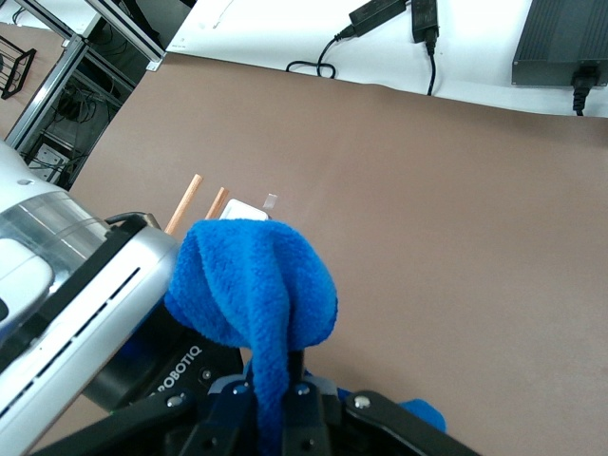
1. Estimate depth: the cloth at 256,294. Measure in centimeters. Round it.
12
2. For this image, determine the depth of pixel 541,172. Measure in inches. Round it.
20
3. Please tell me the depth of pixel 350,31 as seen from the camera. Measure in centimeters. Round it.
76
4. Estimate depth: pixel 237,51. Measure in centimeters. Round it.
93
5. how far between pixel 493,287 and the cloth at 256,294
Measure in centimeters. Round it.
46
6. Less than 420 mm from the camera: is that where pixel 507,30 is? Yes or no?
no
